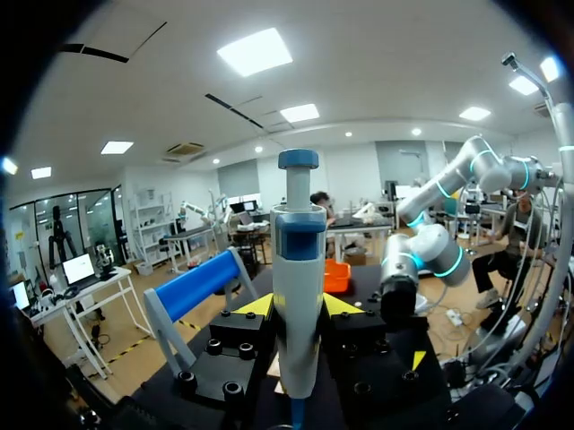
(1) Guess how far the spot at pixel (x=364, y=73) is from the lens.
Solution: 1.74 meters
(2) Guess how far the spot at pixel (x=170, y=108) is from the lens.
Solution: 1.82 meters
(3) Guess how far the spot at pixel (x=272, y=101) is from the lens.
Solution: 2.43 meters
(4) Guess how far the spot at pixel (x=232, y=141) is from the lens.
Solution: 4.00 meters
